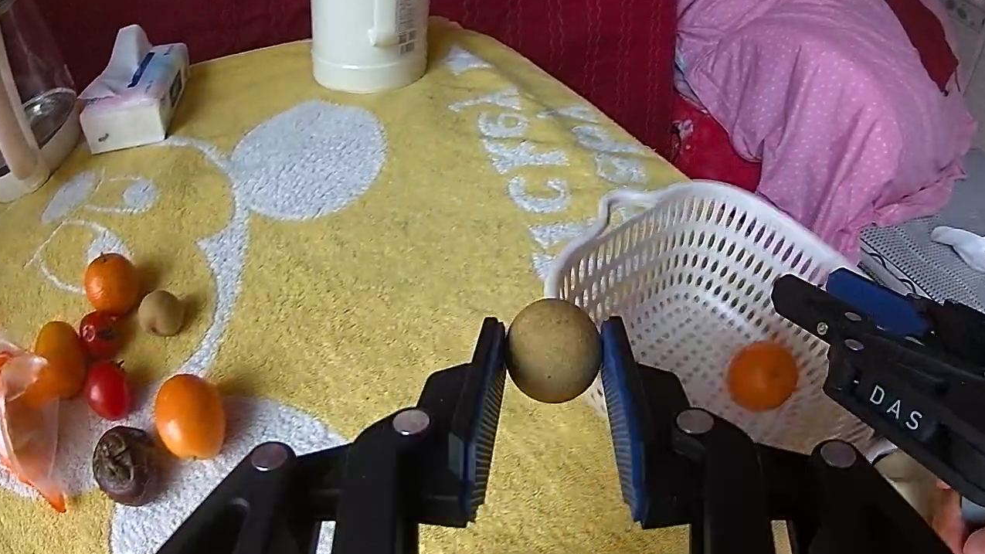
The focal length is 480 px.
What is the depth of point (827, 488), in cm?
5.9
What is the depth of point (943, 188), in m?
1.167
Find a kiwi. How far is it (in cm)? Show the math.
Position in the image: (555, 340)
Edge pixels: (554, 298), (554, 402)
Apparent size = 402 − 298 = 104 px
Actual size ≈ 2.7 cm
Depth = focal length × actual size ÷ apparent size = 480 × 2.7 ÷ 104 = 12.5 cm
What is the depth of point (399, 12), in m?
0.399
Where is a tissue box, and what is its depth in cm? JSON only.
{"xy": [151, 106], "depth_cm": 30.0}
